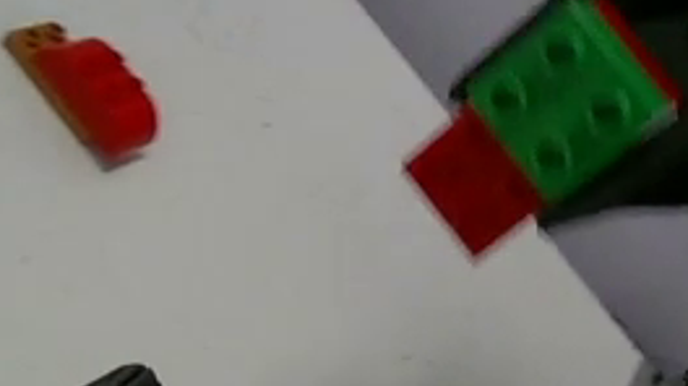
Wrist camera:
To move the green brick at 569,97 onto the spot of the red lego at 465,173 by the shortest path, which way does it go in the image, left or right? Left
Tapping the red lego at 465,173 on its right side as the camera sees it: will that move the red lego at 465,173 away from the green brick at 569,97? Yes
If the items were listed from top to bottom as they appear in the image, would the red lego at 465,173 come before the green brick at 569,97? No
